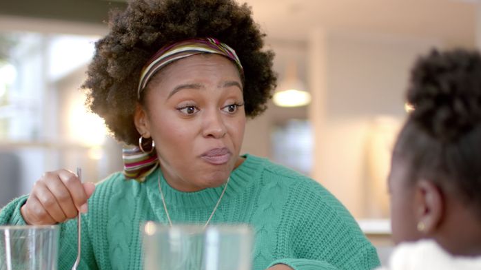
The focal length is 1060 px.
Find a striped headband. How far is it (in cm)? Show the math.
Location: (182, 54)
Opposite edges: (141, 71), (229, 46)
Apparent size = sqrt((229 - 141)^2 + (71 - 46)^2) = 91 px
Actual size ≈ 14.3 cm
Distance from the camera = focal length * actual size / apparent size = 1060 * 14.3 / 91 = 166.6 cm
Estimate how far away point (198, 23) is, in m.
1.671
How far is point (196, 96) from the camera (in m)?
1.630
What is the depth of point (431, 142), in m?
1.051
